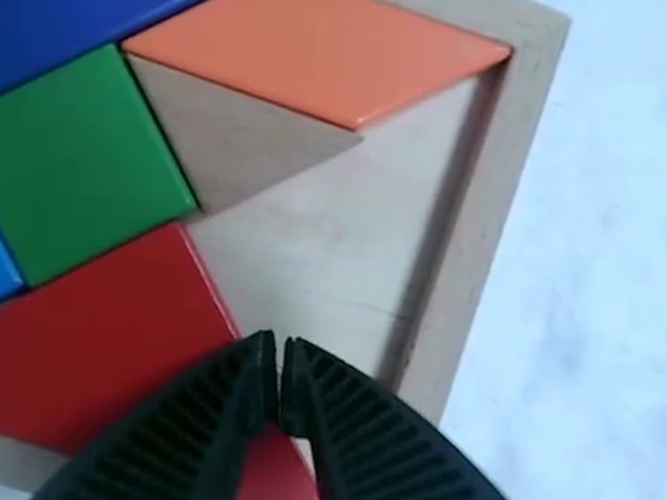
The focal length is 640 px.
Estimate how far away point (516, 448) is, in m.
0.147
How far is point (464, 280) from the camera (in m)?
0.144
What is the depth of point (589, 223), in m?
0.149
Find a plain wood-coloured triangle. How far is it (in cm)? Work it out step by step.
Pixel: (236, 139)
Edges: (205, 215), (247, 96)
Apparent size = sqrt((247 - 205)^2 + (215 - 96)^2) = 126 px
Physical size ≈ 2.8 cm
Depth = focal length * physical size / apparent size = 640 * 2.8 / 126 = 14.2 cm
